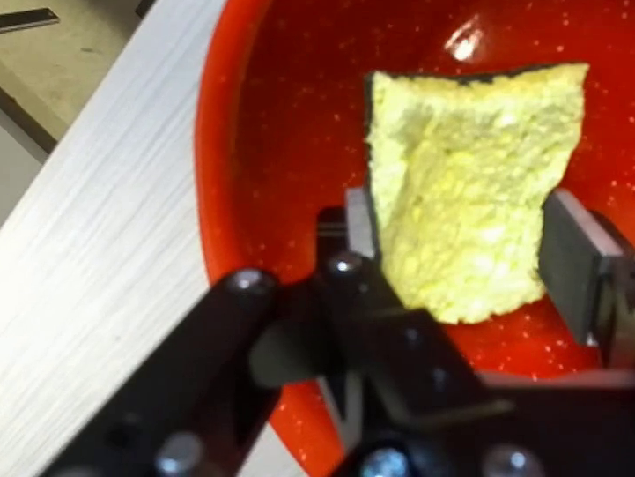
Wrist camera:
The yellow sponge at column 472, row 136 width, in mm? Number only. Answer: 46
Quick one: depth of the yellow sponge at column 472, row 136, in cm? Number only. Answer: 15.4
